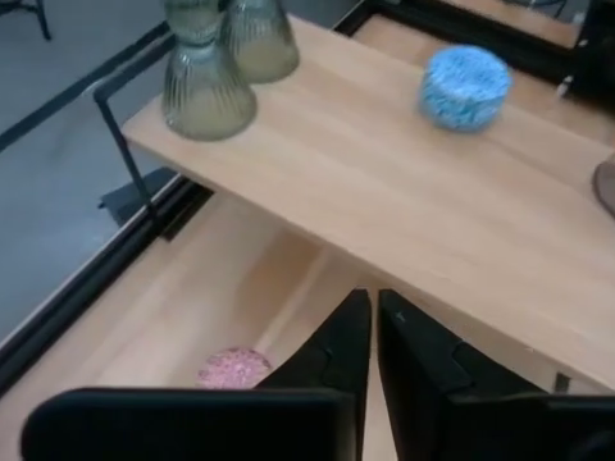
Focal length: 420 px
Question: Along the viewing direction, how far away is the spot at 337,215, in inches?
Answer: 11 inches.

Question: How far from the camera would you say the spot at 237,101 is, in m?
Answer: 0.30 metres.

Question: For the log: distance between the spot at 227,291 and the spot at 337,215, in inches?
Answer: 7 inches.

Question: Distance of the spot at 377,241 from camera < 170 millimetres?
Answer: No.

